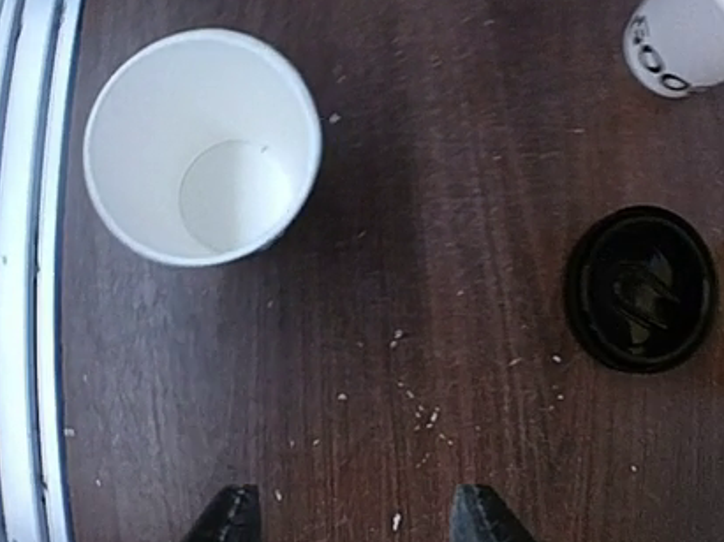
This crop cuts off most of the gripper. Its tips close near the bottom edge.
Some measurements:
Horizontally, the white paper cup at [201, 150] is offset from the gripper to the left.
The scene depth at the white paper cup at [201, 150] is 311 mm.
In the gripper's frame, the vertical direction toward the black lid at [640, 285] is down.
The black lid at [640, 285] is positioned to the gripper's right.
